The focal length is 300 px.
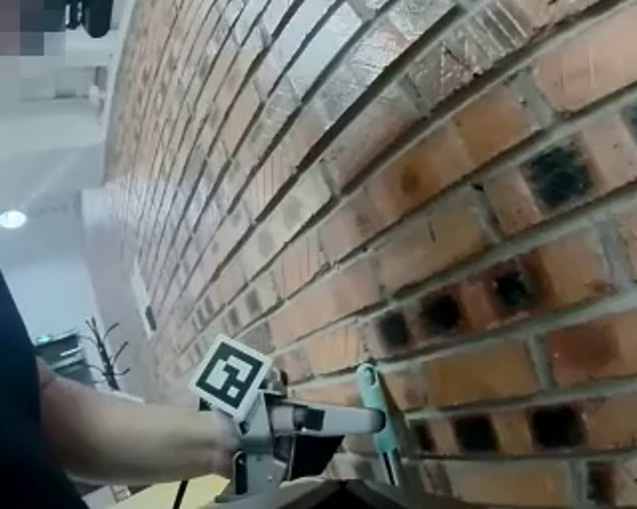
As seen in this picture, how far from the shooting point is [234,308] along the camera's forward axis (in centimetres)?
55.6

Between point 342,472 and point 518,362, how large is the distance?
1.097 feet

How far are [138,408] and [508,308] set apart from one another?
0.36 metres

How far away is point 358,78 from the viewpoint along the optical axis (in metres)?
0.29

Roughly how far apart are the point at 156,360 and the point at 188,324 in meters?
0.73

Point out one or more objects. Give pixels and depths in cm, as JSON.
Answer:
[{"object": "mop handle", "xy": [376, 398], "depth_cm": 29.2}]

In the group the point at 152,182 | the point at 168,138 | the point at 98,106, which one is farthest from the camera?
the point at 98,106

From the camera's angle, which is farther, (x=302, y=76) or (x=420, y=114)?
(x=302, y=76)

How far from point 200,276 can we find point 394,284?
49.9cm

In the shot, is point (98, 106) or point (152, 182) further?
point (98, 106)

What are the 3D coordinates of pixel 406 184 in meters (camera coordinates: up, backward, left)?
(0.064, -0.267, -0.077)

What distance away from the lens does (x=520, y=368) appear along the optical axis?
198mm

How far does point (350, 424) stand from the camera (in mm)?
259

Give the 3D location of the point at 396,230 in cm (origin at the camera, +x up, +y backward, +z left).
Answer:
(2.4, -28.0, -7.2)

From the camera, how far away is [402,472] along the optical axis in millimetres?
292

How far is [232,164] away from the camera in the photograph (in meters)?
0.49

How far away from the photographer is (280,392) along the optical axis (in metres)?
0.27

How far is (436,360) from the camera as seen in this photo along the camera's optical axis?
25.6 cm
